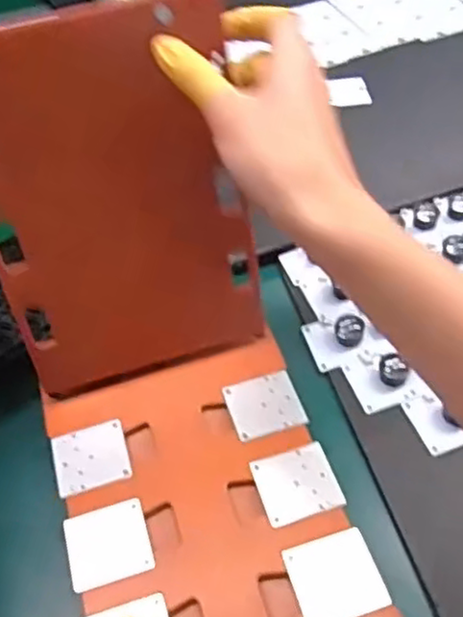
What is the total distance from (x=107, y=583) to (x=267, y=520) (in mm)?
99

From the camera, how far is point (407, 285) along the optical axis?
29.8 cm

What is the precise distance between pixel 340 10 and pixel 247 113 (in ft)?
1.923

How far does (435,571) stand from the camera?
0.437 m

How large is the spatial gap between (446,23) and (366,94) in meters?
0.176

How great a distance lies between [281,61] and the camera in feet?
1.101

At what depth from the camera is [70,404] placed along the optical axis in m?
0.465

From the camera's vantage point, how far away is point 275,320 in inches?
21.16

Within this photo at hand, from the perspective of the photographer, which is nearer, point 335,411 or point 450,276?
point 450,276

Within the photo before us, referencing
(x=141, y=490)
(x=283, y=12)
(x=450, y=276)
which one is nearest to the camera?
(x=450, y=276)

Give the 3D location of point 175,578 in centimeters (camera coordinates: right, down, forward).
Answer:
(-3.2, 15.4, 38.9)

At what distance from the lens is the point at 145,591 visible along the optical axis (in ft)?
1.264

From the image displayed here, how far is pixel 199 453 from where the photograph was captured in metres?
0.441

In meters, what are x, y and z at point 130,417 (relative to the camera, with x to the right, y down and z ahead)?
(-0.069, 0.074, 0.459)

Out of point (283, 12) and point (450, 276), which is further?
point (283, 12)

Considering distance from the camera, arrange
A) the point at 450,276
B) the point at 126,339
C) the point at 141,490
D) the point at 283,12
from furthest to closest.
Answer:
the point at 126,339, the point at 141,490, the point at 283,12, the point at 450,276

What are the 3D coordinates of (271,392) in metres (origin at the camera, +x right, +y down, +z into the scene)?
(0.027, 0.057, 0.465)

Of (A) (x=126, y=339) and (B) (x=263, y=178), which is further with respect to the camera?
(A) (x=126, y=339)

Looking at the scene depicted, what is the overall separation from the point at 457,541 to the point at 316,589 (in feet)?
0.370

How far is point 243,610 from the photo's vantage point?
37.5 cm

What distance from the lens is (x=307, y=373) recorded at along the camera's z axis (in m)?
0.507

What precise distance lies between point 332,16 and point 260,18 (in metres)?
0.496

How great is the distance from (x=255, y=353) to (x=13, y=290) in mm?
173
